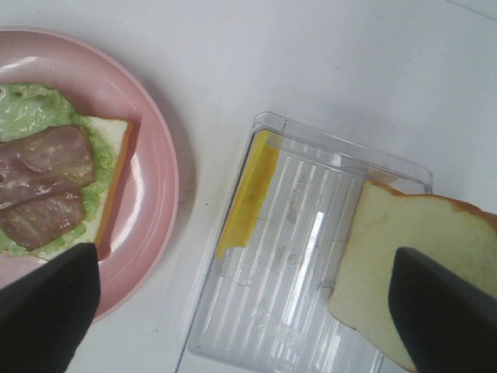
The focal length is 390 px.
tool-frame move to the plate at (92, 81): Left by 10.9 centimetres / up by 3.3 centimetres / forward by 18.8 centimetres.
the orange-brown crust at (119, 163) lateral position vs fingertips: Left by 8.7 centimetres.
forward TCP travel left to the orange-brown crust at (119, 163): 15.8 centimetres.
